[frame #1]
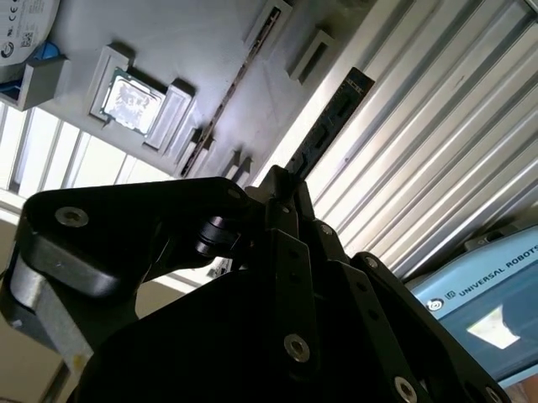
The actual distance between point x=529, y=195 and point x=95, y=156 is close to 389mm.
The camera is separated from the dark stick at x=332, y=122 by 135mm.
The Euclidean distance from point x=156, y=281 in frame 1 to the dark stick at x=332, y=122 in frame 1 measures 291mm.
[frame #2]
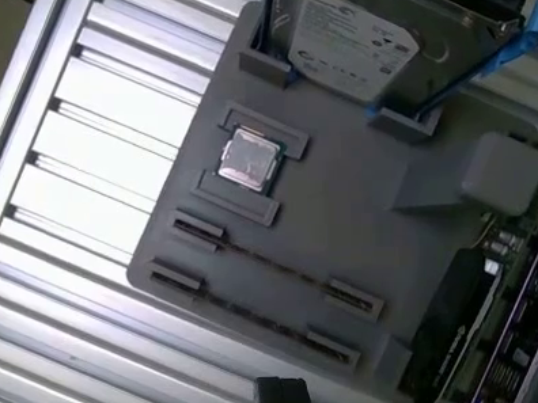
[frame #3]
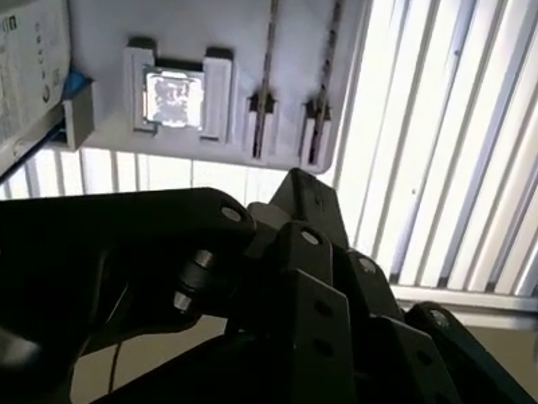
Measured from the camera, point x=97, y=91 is 340mm away.
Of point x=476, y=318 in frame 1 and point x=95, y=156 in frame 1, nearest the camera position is point x=95, y=156 in frame 1.
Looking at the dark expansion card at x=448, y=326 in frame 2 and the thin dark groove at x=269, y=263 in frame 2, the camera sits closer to the dark expansion card.
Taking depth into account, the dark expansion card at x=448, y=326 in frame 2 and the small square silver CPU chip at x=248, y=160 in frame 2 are 153mm apart.
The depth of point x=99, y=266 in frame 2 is 355mm.
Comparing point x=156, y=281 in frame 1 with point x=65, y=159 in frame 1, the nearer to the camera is point x=65, y=159 in frame 1.
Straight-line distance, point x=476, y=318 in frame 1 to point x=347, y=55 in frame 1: 295mm.
